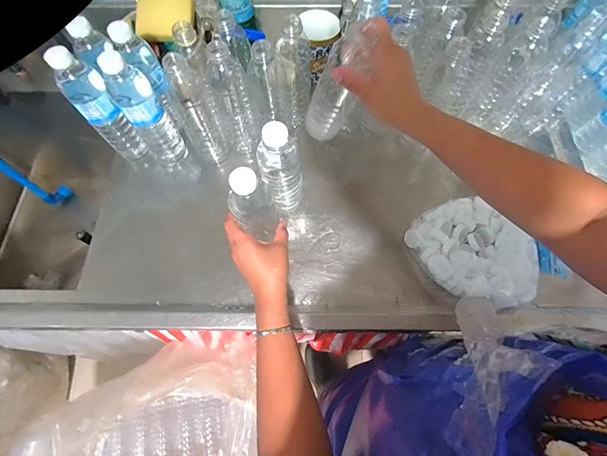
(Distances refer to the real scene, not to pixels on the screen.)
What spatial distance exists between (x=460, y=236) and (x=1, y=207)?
126.3 cm

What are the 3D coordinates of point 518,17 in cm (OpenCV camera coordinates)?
(34.8, -34.0, 49.7)

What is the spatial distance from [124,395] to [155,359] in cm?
10.2

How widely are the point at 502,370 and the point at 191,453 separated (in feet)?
3.01

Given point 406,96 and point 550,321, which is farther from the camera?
point 550,321

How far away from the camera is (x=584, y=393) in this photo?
202 millimetres

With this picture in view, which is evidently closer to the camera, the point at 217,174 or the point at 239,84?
the point at 239,84

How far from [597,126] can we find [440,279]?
0.44 metres

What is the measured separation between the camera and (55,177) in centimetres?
96.0

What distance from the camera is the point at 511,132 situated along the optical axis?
628mm

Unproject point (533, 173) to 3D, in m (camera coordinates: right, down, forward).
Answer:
(0.242, -0.058, 0.324)

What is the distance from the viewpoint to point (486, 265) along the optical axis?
479 mm

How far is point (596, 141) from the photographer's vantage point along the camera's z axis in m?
0.57

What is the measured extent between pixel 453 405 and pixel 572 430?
0.226 feet

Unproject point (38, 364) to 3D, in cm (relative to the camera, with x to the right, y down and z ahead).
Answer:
(-89.2, 46.0, 103.5)

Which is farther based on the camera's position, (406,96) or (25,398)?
(25,398)

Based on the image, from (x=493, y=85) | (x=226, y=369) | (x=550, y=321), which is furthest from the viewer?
(x=226, y=369)

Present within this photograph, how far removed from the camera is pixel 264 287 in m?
0.41

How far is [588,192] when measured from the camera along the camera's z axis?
305mm

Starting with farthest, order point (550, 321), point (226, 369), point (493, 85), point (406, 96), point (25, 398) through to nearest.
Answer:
point (25, 398)
point (226, 369)
point (493, 85)
point (550, 321)
point (406, 96)

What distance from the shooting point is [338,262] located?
522 millimetres

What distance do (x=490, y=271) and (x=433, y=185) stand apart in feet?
0.75

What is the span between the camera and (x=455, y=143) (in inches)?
13.93
